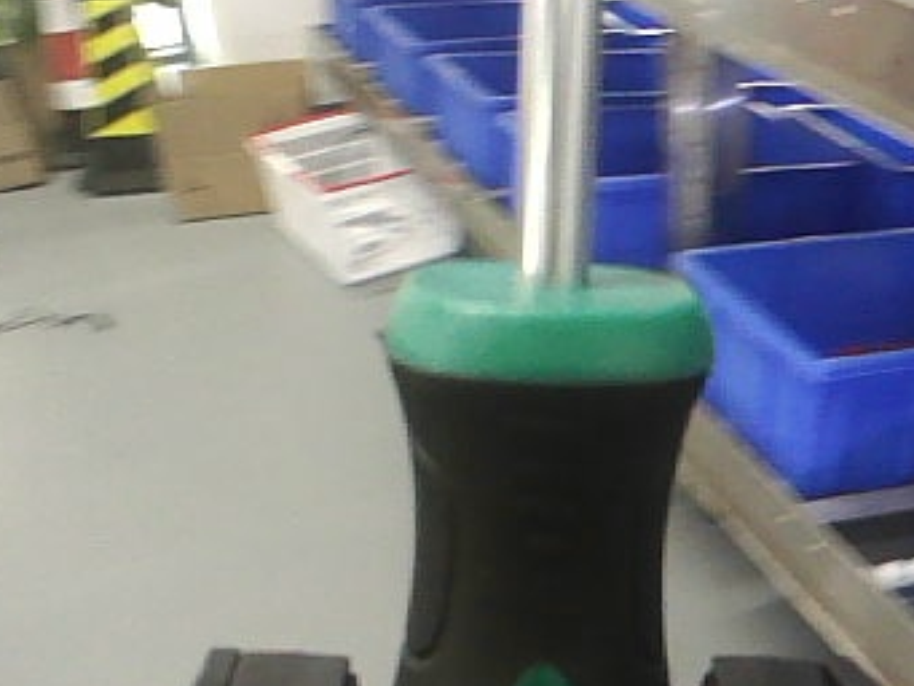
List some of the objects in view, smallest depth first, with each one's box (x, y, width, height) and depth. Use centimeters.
- blue plastic bin: [713, 105, 158, 139], 196.3 cm
- blue plastic bin: [365, 0, 155, 110], 264.6 cm
- brown cardboard box: [158, 62, 150, 158], 319.3 cm

